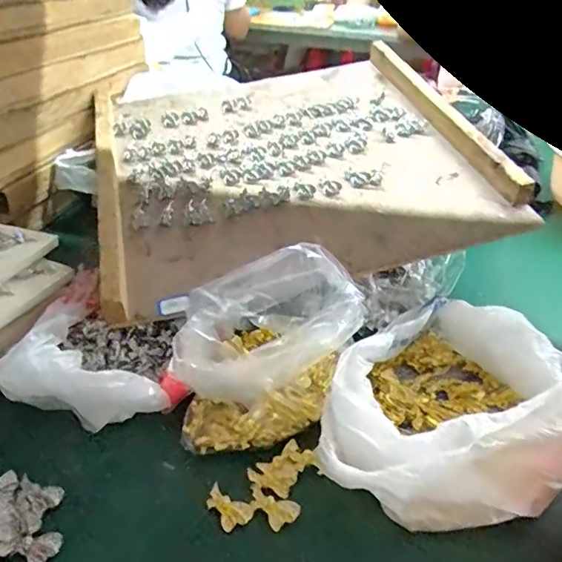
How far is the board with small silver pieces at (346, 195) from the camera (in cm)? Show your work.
Edges: (101, 267), (533, 181)
Physical span ≈ 48.4 cm
Span in pixels = sqrt((533 - 101)^2 + (267 - 181)^2) = 440 px
Focal length ≈ 530 px
Depth = focal length * physical span / span in pixels = 530 * 48.4 / 440 = 58.3 cm
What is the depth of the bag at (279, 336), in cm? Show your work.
Edges: (270, 254), (270, 446)
Physical span ≈ 14.0 cm
Span in pixels = 446 - 254 = 192 px
Depth = focal length * physical span / span in pixels = 530 * 14.0 / 192 = 38.6 cm
